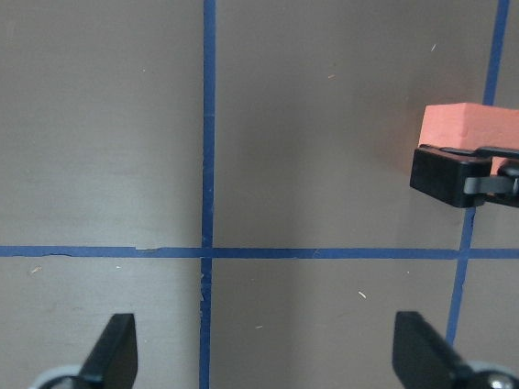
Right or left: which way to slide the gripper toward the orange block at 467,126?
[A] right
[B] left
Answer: [A] right
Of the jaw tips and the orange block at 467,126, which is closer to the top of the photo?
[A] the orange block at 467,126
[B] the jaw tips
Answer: [A] the orange block at 467,126
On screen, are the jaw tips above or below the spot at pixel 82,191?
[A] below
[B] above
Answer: [A] below
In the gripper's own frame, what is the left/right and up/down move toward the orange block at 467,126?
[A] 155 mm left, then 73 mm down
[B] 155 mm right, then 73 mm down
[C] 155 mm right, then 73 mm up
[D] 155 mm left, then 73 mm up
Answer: [C] 155 mm right, then 73 mm up
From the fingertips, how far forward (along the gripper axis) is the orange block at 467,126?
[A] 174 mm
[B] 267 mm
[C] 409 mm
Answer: [A] 174 mm
